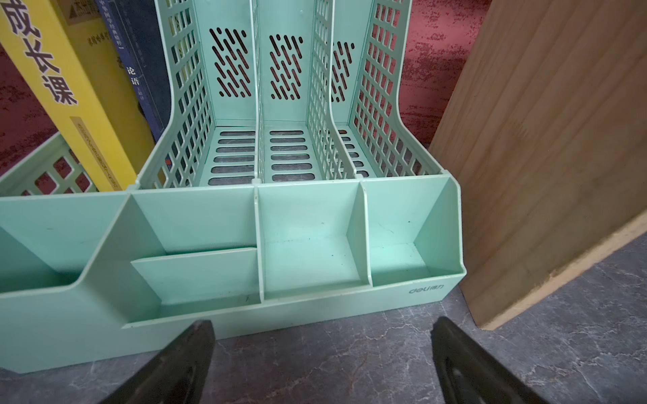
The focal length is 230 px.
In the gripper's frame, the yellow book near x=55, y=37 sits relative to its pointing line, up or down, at 0.110 m up.
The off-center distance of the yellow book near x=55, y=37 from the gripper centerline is 0.173 m left.
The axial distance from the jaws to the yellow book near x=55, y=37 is 0.113 m.
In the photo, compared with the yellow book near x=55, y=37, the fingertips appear lower.
